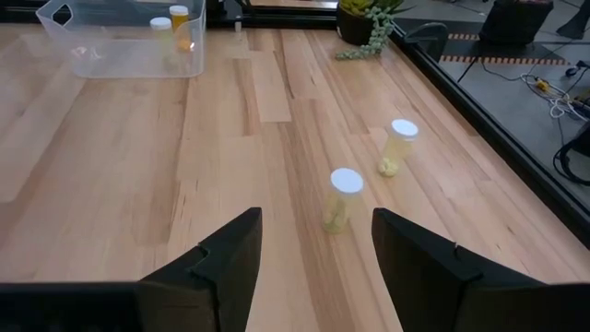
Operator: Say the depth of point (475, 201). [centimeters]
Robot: I'd estimate 31.9 centimeters.
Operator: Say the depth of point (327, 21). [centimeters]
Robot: I'd estimate 61.5 centimeters.
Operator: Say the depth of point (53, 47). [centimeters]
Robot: I'd estimate 46.8 centimeters.
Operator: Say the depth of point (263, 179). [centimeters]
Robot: I'd estimate 31.3 centimeters.
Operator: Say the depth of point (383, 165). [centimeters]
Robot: I'd estimate 33.2 centimeters.
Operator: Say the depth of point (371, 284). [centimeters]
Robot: I'd estimate 24.4 centimeters.
